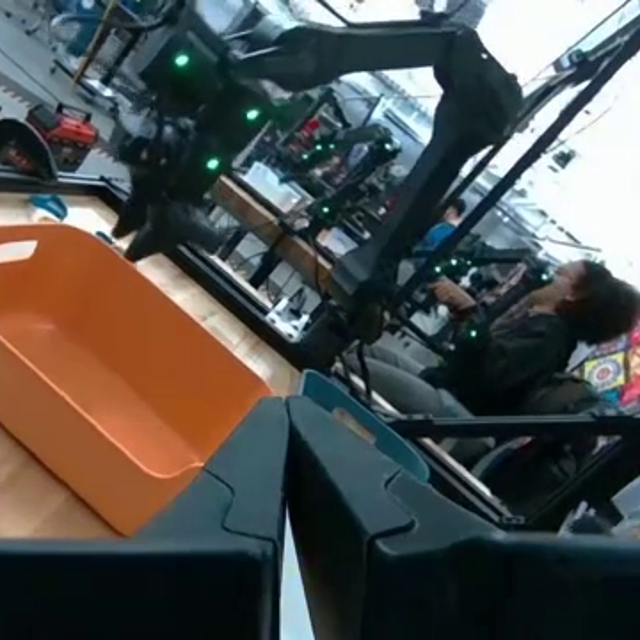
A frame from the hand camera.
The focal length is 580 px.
measured depth of the orange basket near (100, 374) ... 433 mm
the orange basket near (100, 374) left-right relation to gripper ... left
